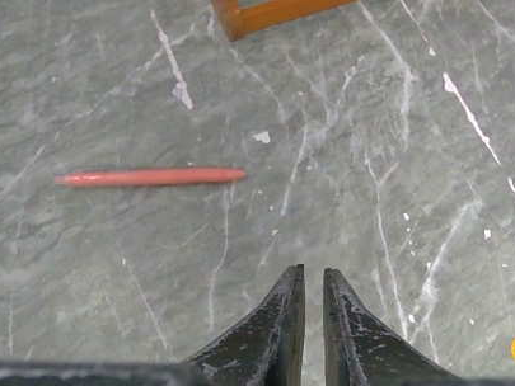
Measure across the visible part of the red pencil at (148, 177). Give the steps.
True span ≈ 14.6 cm
Edge pixels: (55, 180), (244, 174)
Span in the image = sqrt((244 - 55)^2 + (180 - 174)^2) = 189 px
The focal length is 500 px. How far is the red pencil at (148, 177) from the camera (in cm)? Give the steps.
Distance from the camera = focal length * true span / span in the image = 500 * 14.6 / 189 = 38.6 cm
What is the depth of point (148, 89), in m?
0.418
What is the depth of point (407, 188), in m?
0.419
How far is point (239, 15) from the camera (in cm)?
41.1
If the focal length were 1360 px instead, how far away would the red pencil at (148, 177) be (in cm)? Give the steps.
Distance from the camera = focal length * true span / span in the image = 1360 * 14.6 / 189 = 105.1 cm
